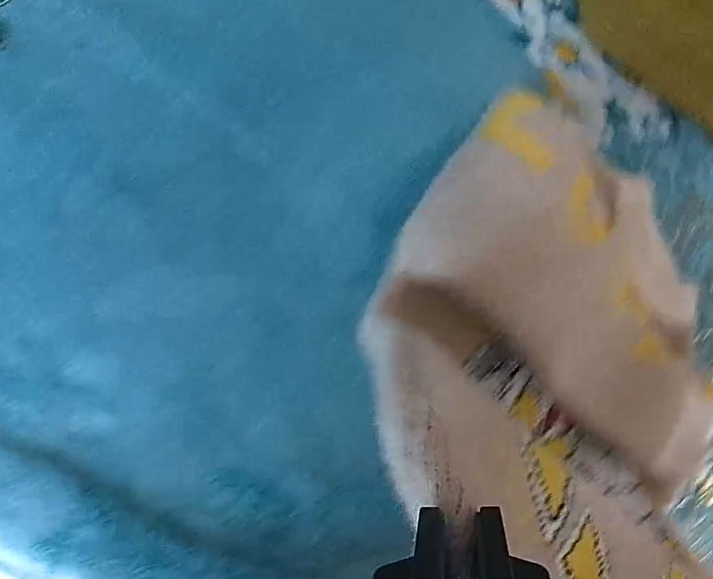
What's the camera's distance to pixel [138, 62], in mm? Leave out the unit.
Answer:
215
Between pixel [710, 342] and pixel [594, 152], what's the distance, in mm? Leave out the unit.
Answer:
267
Which is further off, pixel [594, 152] or pixel [167, 365]?
Answer:
pixel [594, 152]
Tell me the distance between the camera and pixel [147, 399]. Use mm. Leave out the unit.
Answer:
230
Does pixel [492, 233] lie farther from the camera than pixel [710, 342]? Yes or no?
Answer:
no
If I drew a straight line from pixel [147, 354] to pixel [147, 399], how long would it be, in mm? Leave out the unit.
Answer:
23
what is distance between pixel [138, 62] and pixel [492, 233]
Use mm. Leave out the unit.
Answer:
216
If I'm looking through this camera, how far away is pixel [147, 354], in mm? Leave out the unit.
Answer:
229
